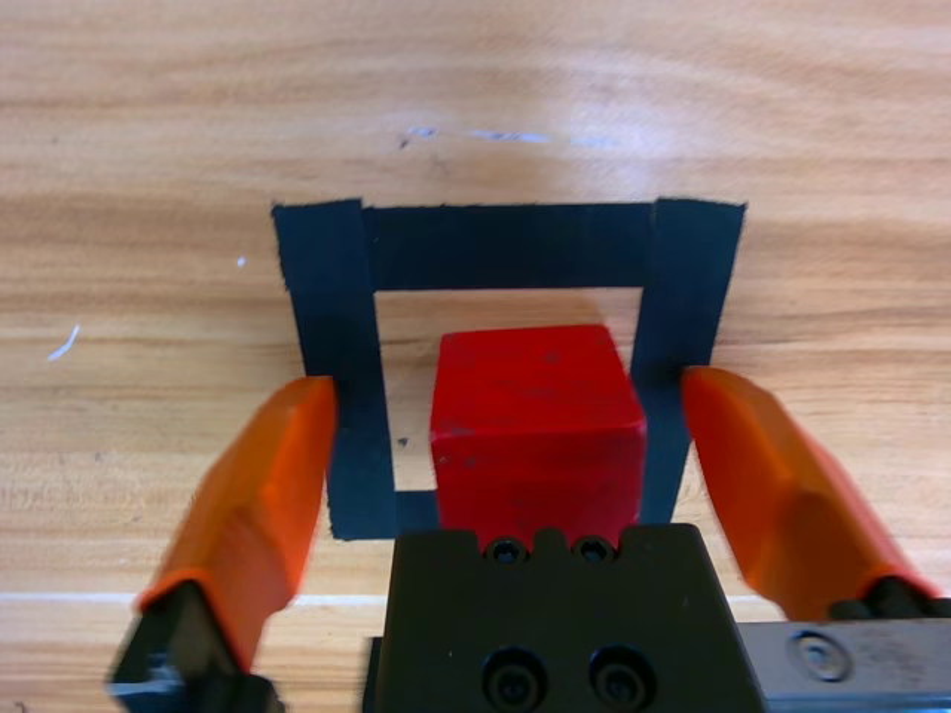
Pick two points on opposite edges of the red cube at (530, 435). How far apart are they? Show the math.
Actual span: about 3.9 cm
Edges: (430, 441), (645, 429)
Span in the image = sqrt((645 - 430)^2 + (441 - 429)^2) = 215 px
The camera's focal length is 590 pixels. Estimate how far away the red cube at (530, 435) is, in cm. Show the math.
Depth = focal length * actual span / span in the image = 590 * 3.9 / 215 = 10.7 cm
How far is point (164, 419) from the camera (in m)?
0.16
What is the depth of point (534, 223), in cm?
12.8
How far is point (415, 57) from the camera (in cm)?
11.1
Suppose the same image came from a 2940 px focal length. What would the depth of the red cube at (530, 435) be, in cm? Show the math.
Depth = focal length * actual span / span in the image = 2940 * 3.9 / 215 = 53.3 cm
